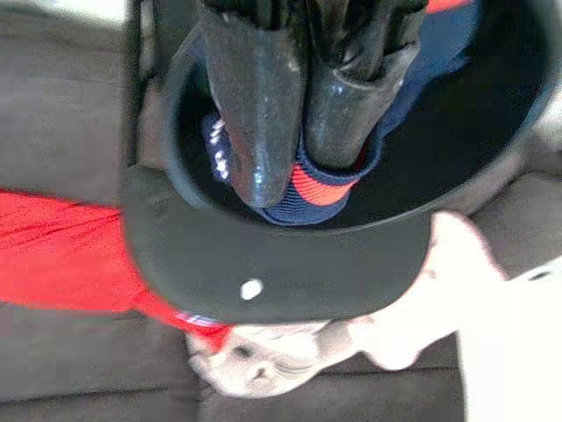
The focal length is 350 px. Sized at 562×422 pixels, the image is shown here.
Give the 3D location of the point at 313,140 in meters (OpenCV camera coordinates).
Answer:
(0.006, -0.015, 0.069)

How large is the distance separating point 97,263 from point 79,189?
14.8 cm

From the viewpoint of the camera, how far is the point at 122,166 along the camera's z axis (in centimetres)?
40.0

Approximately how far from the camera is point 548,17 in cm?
19.9

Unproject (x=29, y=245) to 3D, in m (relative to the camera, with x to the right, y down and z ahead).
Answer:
(-0.444, 0.055, 0.614)

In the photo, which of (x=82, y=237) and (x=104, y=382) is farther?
(x=104, y=382)

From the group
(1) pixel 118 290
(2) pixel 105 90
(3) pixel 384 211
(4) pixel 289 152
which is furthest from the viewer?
(1) pixel 118 290

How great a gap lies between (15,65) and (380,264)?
2.123 feet

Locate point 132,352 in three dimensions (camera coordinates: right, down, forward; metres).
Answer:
(-0.375, 0.346, 0.875)

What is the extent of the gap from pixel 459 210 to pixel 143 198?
0.711 meters

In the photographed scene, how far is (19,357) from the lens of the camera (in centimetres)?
82.2

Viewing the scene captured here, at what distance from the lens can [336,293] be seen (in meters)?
0.445

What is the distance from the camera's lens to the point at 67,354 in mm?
843

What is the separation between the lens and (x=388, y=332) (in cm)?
83.0

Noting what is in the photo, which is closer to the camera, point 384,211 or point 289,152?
point 289,152

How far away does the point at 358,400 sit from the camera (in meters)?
0.952

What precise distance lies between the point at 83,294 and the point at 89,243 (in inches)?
7.12

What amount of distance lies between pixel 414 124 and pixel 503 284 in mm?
632

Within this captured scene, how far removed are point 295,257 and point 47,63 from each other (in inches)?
21.00

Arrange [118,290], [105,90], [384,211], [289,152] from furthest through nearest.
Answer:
[118,290] → [105,90] → [384,211] → [289,152]

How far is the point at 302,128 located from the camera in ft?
0.222

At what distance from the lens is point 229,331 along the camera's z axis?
2.693 feet

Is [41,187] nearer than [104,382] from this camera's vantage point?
Yes
